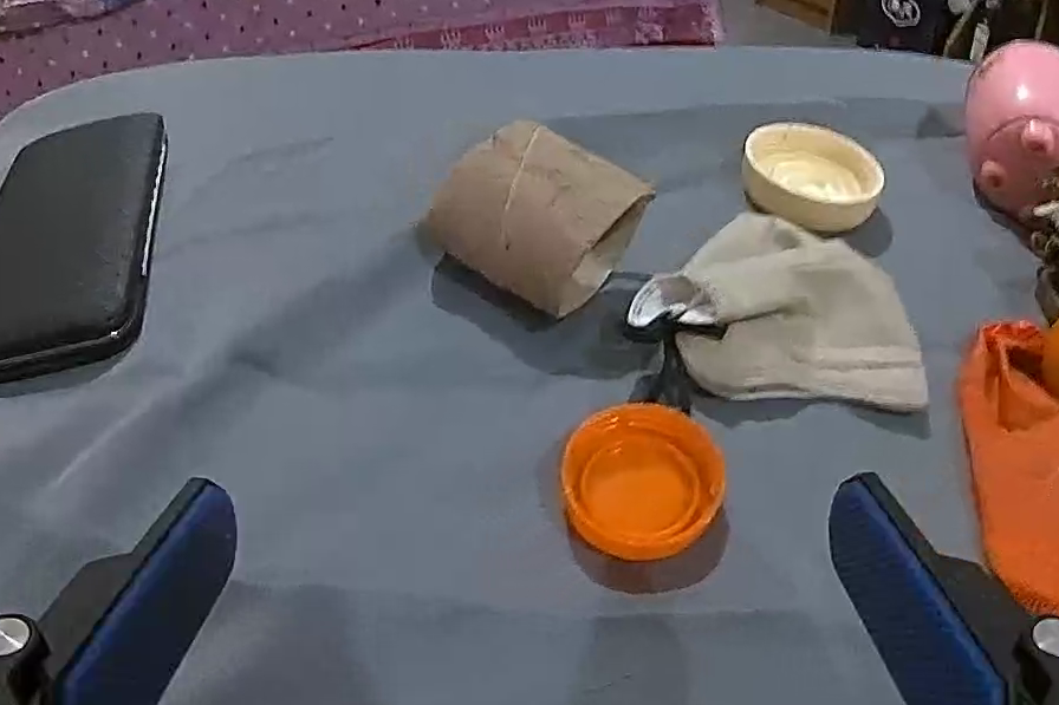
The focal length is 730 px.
**Question:** Along the camera axes (x right, y down, z forward), how far is the orange plastic lid from the camera in each direction? Give signed values in inches.
**Answer:** (1.1, 1.9, 7.0)

